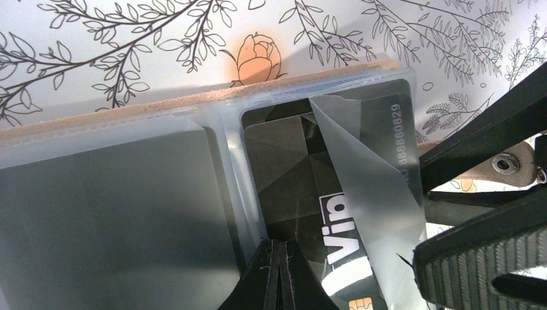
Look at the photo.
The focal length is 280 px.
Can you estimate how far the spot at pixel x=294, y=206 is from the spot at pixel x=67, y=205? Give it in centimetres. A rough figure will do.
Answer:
6
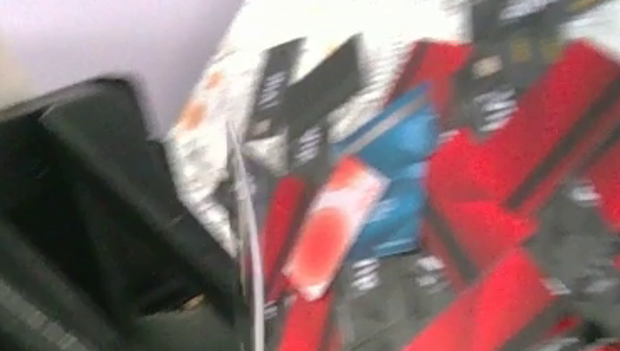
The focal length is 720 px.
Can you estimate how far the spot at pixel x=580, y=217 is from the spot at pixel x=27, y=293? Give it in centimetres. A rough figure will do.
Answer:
28
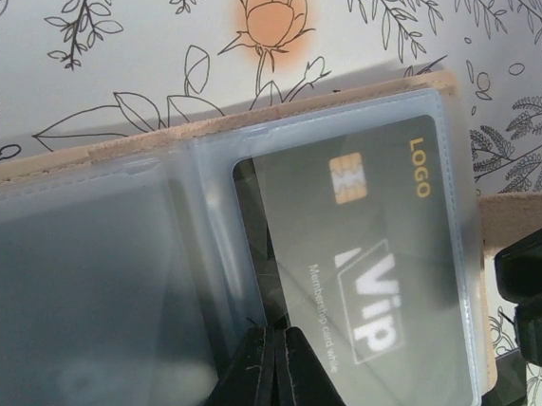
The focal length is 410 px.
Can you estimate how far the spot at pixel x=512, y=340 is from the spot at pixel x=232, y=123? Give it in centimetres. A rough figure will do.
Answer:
13
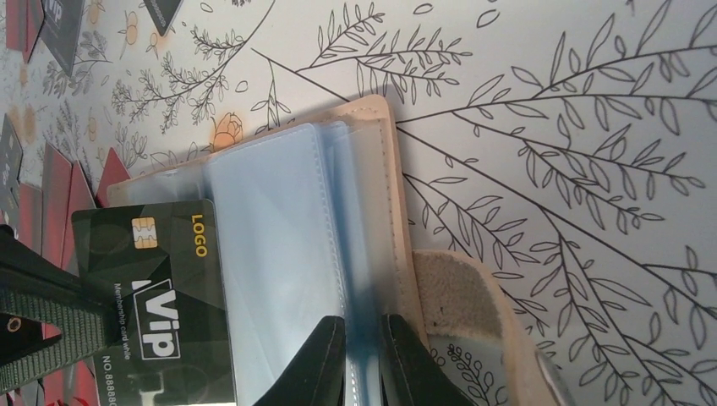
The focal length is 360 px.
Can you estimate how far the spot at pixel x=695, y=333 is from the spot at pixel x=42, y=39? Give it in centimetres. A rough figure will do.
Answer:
35
